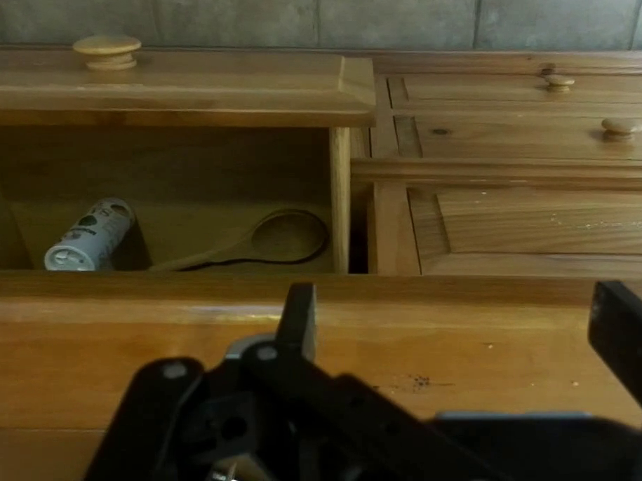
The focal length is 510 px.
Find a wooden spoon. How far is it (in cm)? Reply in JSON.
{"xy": [288, 238], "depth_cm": 51.5}
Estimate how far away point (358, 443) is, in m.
0.082
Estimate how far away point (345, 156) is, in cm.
35.4
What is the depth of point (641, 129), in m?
0.618
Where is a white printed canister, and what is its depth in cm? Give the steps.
Pixel: (91, 238)
Endpoints: (73, 224), (110, 260)
Apparent size = sqrt((110 - 73)^2 + (260 - 224)^2) = 52 px
Actual size: about 4.4 cm
Depth = focal length * actual size / apparent size = 510 * 4.4 / 52 = 43.2 cm
